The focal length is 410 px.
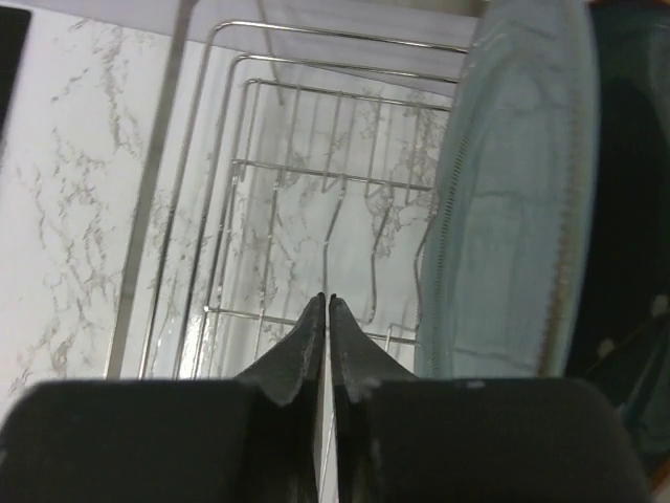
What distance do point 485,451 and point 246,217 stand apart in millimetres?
300

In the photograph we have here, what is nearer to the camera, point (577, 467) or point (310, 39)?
point (577, 467)

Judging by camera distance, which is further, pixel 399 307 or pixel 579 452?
pixel 399 307

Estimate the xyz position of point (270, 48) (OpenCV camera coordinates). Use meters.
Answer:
(-0.045, -0.147, 0.294)

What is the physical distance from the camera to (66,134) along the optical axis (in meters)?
0.328

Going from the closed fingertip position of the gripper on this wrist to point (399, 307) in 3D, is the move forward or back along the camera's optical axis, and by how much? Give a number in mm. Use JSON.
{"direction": "forward", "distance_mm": 159}

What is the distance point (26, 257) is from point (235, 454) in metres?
0.373

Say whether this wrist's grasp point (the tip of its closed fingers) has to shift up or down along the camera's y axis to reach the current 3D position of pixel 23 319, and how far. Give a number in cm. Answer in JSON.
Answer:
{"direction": "down", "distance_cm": 3.1}

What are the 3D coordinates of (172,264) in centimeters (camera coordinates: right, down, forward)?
(-12.5, 1.0, 31.7)

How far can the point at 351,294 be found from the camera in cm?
31.0

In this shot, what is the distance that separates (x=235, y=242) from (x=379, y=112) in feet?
0.498

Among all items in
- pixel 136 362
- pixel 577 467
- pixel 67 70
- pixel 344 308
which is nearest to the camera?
pixel 577 467

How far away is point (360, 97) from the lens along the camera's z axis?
1.047 ft

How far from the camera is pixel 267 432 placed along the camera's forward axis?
41mm

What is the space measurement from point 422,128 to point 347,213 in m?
0.089

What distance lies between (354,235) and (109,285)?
0.638ft

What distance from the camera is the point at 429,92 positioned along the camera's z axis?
0.317m

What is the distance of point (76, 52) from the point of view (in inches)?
13.13

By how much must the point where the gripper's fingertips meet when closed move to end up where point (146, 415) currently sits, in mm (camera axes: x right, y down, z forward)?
(-13, -7, -116)

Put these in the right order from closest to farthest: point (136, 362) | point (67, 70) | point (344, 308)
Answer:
point (344, 308)
point (136, 362)
point (67, 70)

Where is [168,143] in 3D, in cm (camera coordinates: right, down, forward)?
(-13.2, -8.7, 32.5)

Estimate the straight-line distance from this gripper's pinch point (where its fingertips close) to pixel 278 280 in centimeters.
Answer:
16.9

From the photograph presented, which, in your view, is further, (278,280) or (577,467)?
(278,280)

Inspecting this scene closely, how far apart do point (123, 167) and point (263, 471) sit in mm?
338

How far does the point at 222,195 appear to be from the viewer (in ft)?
1.052

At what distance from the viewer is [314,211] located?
317 mm

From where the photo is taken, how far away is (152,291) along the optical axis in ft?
1.034
